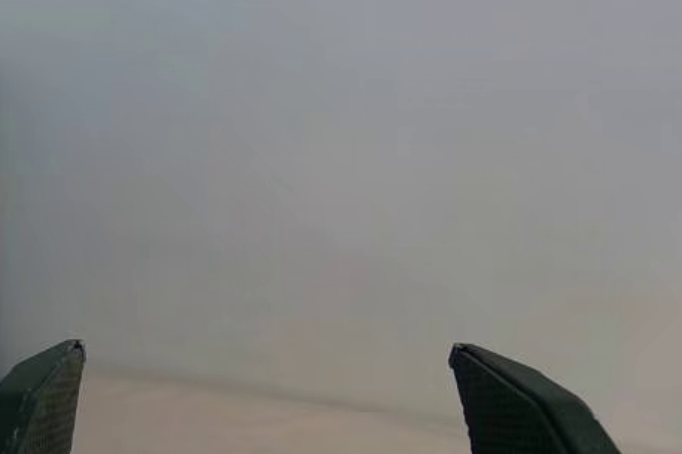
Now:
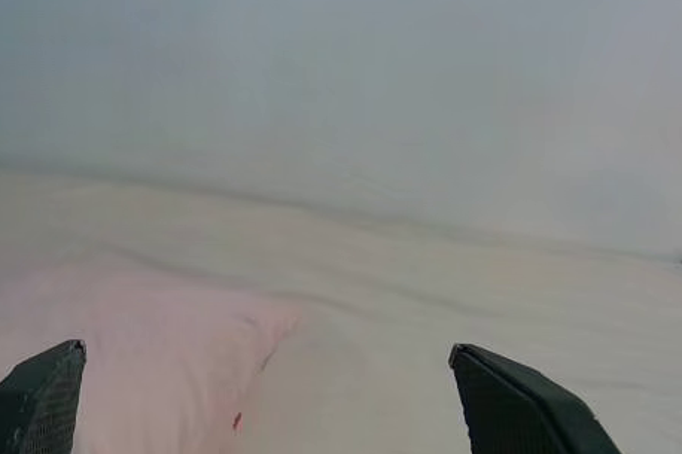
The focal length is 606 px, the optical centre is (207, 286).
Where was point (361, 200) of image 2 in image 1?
[450, 407]
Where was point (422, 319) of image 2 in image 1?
out of view
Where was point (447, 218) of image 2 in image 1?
hidden
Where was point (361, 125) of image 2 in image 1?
[445, 330]
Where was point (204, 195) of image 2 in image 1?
[278, 402]
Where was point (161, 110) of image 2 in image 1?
[233, 317]
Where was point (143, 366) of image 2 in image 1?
out of view
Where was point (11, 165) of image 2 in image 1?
hidden
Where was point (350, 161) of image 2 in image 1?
[436, 367]
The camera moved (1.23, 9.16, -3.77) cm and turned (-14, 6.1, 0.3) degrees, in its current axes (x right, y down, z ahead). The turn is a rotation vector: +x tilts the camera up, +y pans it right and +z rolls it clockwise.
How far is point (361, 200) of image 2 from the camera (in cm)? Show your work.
In image 1: (450, 407)
Lens distortion: small
Without the rotation = (450, 407) rotated by (14, -6.1, -0.3) degrees = (374, 255)
Shift in y = 255 − 200 = 55 px
Pixels from centre = 255 − 286 = -31 px
Depth = (focal length × move down − pixels from centre × move ahead) / shift = (606 × 9.16 − (-31) × (-3.77)) / 55 = (5550.96 − 116.87) / 55 = 5434.09 / 55 = 98.8 cm
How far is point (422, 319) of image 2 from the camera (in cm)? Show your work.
In image 1: out of view, so can't triangulate
Depth by eye ≈ 79.9 cm
